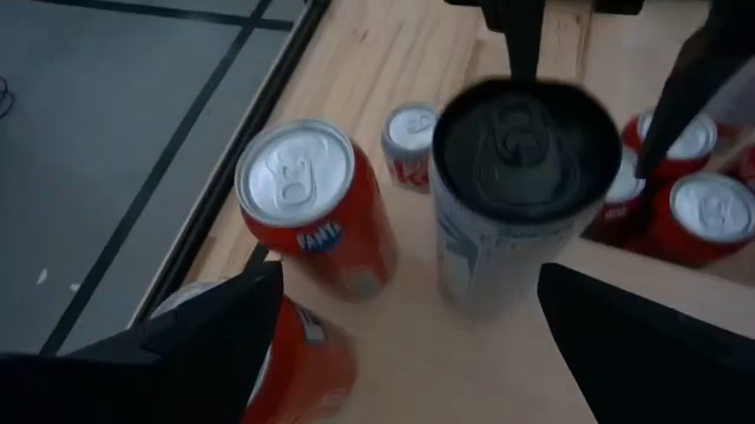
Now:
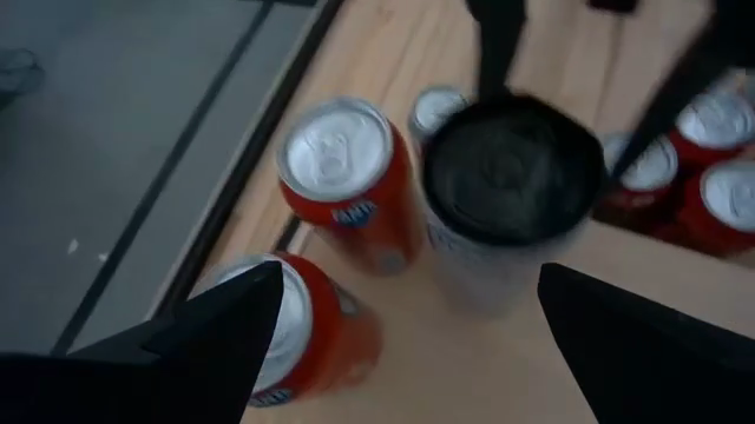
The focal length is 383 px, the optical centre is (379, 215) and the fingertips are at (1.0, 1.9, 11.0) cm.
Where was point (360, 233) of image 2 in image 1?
[328, 257]
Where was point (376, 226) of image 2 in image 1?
[345, 249]
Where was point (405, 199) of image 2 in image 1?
[374, 220]
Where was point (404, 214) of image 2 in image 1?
[374, 235]
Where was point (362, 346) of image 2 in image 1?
[334, 375]
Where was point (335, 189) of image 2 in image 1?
[299, 213]
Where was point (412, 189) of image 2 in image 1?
[381, 209]
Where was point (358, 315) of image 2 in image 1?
[327, 342]
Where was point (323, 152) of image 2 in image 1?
[285, 176]
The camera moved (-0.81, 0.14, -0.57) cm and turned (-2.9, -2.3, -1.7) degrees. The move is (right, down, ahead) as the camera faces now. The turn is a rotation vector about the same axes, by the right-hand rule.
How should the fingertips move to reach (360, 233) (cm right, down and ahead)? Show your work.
Match in image 1: (328, 257)
Lens distortion: small
With the camera's turn undone = (328, 257) rotated by (2.9, 2.3, 1.7) degrees = (343, 236)
Shift in x = 343 - 360 = -17 px
Pixels from centre = 343 - 379 = -36 px
Depth = (focal length · move right - pixels from centre · move ahead) / shift = (383 · (-0.81) - (-36) · (-0.57)) / (-17) = (-310.23 - 20.52) / (-17) = -330.75 / (-17) = 19.5 cm
Right of the camera = (x - centre x) · depth / focal length = (360 - 379) · 19.5 / 383 = -1.0 cm
Down from the camera = (y - centre y) · depth / focal length = (233 - 215) · 19.5 / 383 = 0.9 cm
From the fingertips = (right, down, depth) - fingertips = (-1.0, 0.9, 19.5) - (1.0, 1.9, 11.0) = (-2.0, -1.0, 8.5) cm
Would closing now pinch that exact spot? no
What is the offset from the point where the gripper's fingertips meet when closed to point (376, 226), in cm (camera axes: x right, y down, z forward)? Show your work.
Match in image 1: (345, 249)
Lens distortion: small
With the camera's turn undone = (345, 249) rotated by (2.9, 2.3, 1.7) degrees = (360, 229)
Shift in x = 360 - 376 = -16 px
Pixels from centre = 360 - 379 = -19 px
Depth = (focal length · move right - pixels from centre · move ahead) / shift = (383 · (-0.81) - (-19) · (-0.57)) / (-16) = (-310.23 - 10.83) / (-16) = -321.06 / (-16) = 20.1 cm
Right of the camera = (x - centre x) · depth / focal length = (376 - 379) · 20.1 / 383 = -0.2 cm
Down from the camera = (y - centre y) · depth / focal length = (226 - 215) · 20.1 / 383 = 0.6 cm
From the fingertips = (right, down, depth) - fingertips = (-0.2, 0.6, 20.1) - (1.0, 1.9, 11.0) = (-1.2, -1.3, 9.1) cm
Would closing now pinch that exact spot? no
